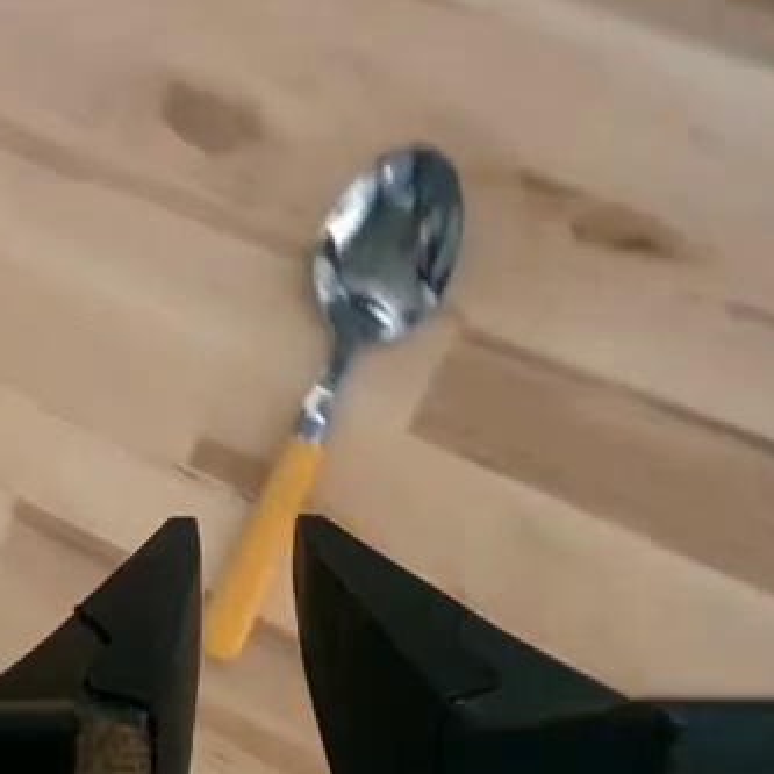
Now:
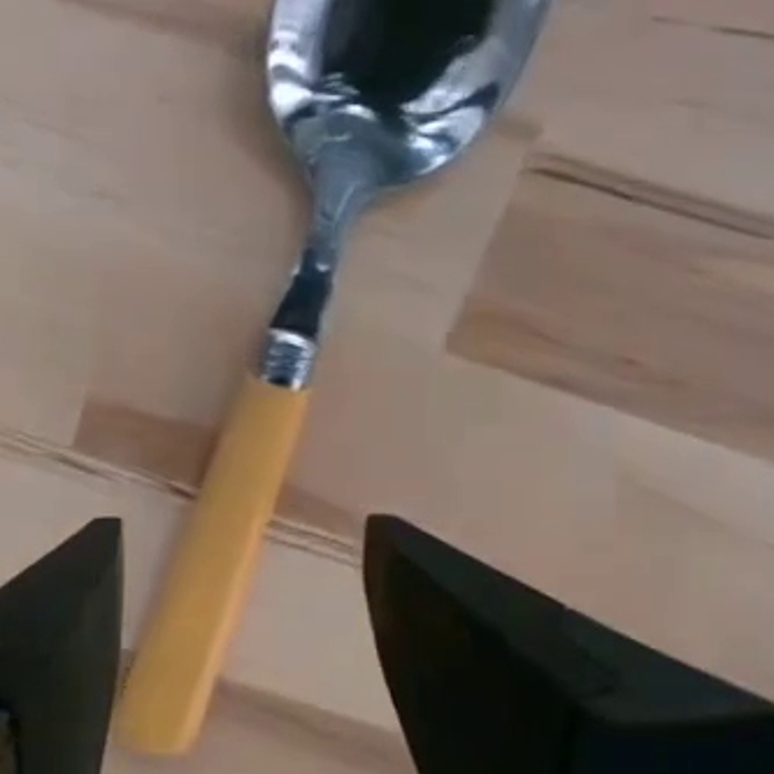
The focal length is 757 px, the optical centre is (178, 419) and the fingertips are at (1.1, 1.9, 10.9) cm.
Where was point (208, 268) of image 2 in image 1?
[273, 371]
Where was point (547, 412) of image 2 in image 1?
[463, 473]
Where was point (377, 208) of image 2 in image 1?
[372, 348]
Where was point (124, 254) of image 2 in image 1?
[227, 358]
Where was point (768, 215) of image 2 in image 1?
[600, 375]
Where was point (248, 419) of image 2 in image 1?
[289, 460]
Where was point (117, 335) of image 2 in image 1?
[218, 402]
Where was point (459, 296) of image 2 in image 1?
[415, 403]
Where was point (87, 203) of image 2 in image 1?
[207, 329]
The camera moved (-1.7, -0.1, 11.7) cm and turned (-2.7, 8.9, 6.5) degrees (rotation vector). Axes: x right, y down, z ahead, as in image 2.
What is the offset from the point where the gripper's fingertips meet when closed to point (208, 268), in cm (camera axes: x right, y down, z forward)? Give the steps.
In image 1: (273, 371)
Lens distortion: small
Without the rotation = (273, 371) rotated by (2.7, -8.9, -6.5) degrees = (147, 332)
Parallax in y = 332 - 268 = 64 px
Pixels from centre = 332 - 419 = -87 px
Depth = (focal length * move down - pixels from centre * move ahead) / parallax = (757 * (-0.1) - (-87) * 11.7) / 64 = (-75.7 - (-1017.9)) / 64 = 942.2 / 64 = 14.7 cm
Right of the camera = (x - centre x) * depth / focal length = (208 - 178) * 14.7 / 757 = 0.6 cm
Down from the camera = (y - centre y) * depth / focal length = (268 - 419) * 14.7 / 757 = -2.9 cm
From the fingertips = (right, down, depth) - fingertips = (0.6, -2.9, 14.7) - (1.1, 1.9, 10.9) = (-0.5, -4.8, 3.8) cm
If I closed now, would that point be between the fingertips? no
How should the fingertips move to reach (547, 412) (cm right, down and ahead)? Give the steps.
In image 1: (463, 473)
Lens distortion: small
Without the rotation = (463, 473) rotated by (2.7, -8.9, -6.5) degrees = (337, 411)
Parallax in x = 337 - 547 = -210 px
Pixels from centre = 337 - 178 = 159 px
Depth = (focal length * move right - pixels from centre * move ahead) / parallax = (757 * (-1.7) - 159 * 11.7) / (-210) = (-1286.9 - 1860.3) / (-210) = -3147.2 / (-210) = 15.0 cm
Right of the camera = (x - centre x) * depth / focal length = (547 - 178) * 15.0 / 757 = 7.3 cm
Down from the camera = (y - centre y) * depth / focal length = (412 - 419) * 15.0 / 757 = -0.1 cm
From the fingertips = (right, down, depth) - fingertips = (7.3, -0.1, 15.0) - (1.1, 1.9, 10.9) = (6.2, -2.0, 4.1) cm
If I closed now, would that point be between the fingertips? no
